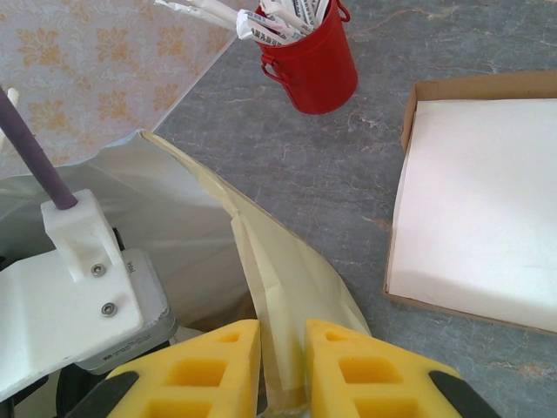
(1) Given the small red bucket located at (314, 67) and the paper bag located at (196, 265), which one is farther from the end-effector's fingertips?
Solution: the small red bucket
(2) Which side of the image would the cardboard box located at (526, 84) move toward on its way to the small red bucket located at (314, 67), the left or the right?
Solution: left
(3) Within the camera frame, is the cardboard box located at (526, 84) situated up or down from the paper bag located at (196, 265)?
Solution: up
